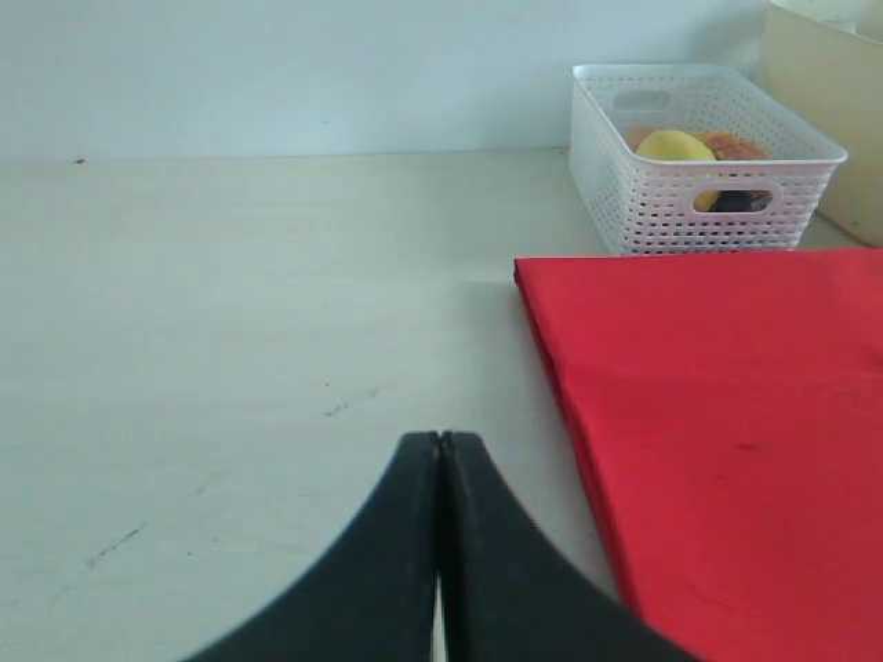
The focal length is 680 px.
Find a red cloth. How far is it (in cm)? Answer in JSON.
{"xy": [715, 378], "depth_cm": 37.7}
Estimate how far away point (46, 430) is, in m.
0.365
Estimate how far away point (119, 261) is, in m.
0.503
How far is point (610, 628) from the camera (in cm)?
6.4
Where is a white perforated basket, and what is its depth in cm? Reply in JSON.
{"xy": [639, 199], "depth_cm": 46.3}
